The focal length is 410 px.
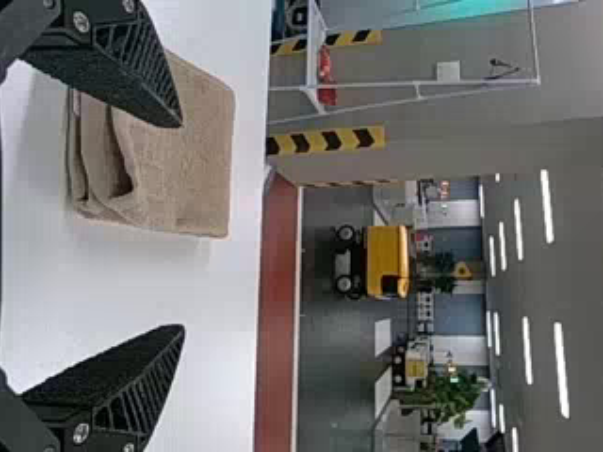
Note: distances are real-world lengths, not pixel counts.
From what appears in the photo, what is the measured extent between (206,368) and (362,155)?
2.136 meters

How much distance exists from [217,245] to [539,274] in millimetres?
7240

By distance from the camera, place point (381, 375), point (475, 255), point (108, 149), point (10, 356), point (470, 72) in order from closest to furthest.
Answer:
point (10, 356) < point (108, 149) < point (470, 72) < point (381, 375) < point (475, 255)

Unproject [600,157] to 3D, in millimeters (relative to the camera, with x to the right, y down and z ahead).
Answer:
(1845, -427, 2335)

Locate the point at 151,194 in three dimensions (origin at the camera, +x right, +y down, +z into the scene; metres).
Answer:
(-0.131, -0.028, 0.376)

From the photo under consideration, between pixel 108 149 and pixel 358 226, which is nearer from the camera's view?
pixel 108 149

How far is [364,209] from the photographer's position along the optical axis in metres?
5.990

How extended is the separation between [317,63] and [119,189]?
2.013 m

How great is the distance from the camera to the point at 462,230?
39.793 feet

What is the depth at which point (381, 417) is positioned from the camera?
656.2 centimetres

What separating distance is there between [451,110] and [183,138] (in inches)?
79.79

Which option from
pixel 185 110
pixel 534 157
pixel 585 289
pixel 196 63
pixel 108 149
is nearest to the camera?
pixel 108 149

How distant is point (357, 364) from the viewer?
5131mm

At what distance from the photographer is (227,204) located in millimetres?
485

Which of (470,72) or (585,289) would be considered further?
(585,289)

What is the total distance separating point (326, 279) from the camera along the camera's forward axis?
4019 mm

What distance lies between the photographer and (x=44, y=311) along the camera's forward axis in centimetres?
32.1

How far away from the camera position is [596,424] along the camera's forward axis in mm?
4177

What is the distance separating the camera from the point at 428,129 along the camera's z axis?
2175mm

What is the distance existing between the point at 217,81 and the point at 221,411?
412 millimetres

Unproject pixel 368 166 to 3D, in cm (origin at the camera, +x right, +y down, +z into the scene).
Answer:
(45.0, -39.6, 269.3)

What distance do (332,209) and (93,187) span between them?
402.2 cm

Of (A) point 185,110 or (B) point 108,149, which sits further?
(A) point 185,110
